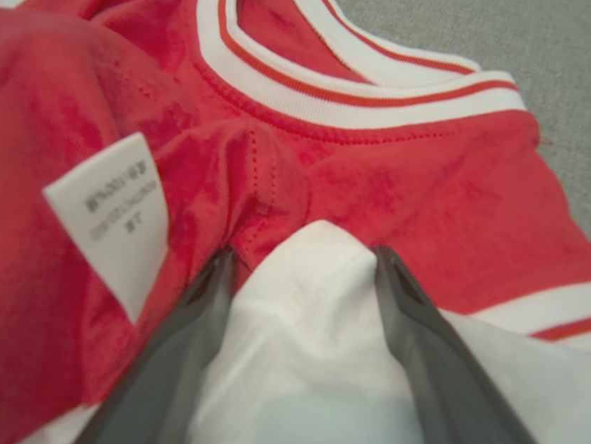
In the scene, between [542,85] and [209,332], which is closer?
[209,332]

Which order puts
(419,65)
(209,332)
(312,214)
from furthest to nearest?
(419,65) → (312,214) → (209,332)

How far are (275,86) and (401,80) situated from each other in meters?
0.045

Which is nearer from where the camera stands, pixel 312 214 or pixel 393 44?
pixel 312 214

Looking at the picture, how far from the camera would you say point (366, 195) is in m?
0.106

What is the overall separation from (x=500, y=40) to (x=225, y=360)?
0.536 feet

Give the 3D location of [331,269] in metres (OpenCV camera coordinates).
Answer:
(0.010, 0.013, 0.093)

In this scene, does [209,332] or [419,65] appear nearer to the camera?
[209,332]

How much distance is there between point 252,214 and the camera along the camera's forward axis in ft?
0.334

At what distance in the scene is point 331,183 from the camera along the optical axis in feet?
0.353

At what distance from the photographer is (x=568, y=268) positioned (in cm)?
8.9

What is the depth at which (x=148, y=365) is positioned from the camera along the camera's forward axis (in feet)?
0.220

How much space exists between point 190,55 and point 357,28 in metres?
0.070

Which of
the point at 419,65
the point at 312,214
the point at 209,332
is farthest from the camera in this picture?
the point at 419,65

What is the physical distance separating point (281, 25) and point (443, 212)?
0.331ft

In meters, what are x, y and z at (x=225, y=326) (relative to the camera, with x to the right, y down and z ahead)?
(-0.018, 0.027, 0.090)

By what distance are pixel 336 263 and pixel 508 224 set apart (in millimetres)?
50

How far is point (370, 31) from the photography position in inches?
5.86

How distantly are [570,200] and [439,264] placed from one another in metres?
0.049

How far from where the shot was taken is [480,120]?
10.8 cm

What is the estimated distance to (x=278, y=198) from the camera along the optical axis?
100mm

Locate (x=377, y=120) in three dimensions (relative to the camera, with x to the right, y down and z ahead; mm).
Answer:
(27, -33, 115)

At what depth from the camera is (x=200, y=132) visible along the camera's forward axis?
0.100 m
